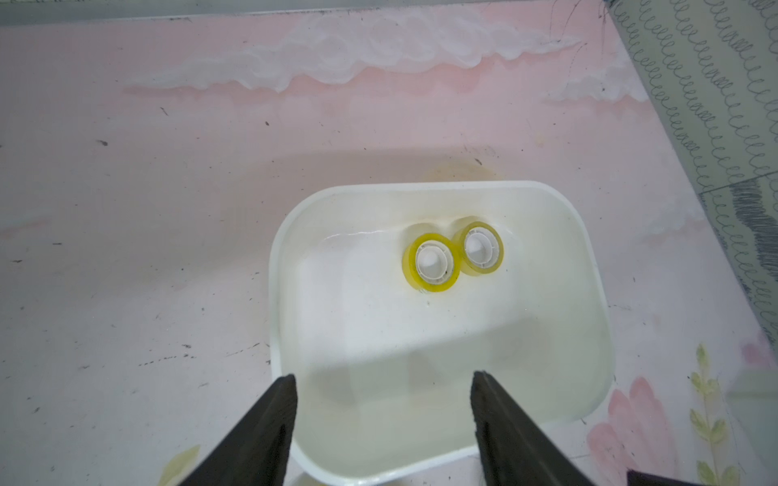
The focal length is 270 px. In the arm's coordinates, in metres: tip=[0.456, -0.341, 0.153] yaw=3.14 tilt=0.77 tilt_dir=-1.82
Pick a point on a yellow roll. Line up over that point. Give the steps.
Yellow roll: at (430, 255)
Spot straight below the gripper: (347, 351)
Gap right in the image ≈ 0.073 m
Gap up in the image ≈ 0.075 m
Image right, in the arm's axes = (cos(yaw), sin(yaw)) = (cos(3.14), sin(3.14)) = (-1.000, 0.002)
Image up, in the arm's axes = (-sin(yaw), cos(yaw)) = (-0.002, -1.000)
Move = gap right * image right + gap up * image up = 0.073 * (-1.000, 0.002) + 0.075 * (-0.002, -1.000) = (-0.073, -0.075) m
Goal = tip + move = (0.456, -0.341) + (-0.073, -0.075) = (0.383, -0.416) m
Length of the move = sqrt((-0.073)^2 + (-0.075)^2) = 0.105 m
Lined up already (within 0.02 m)? 0.105 >= 0.02, so no
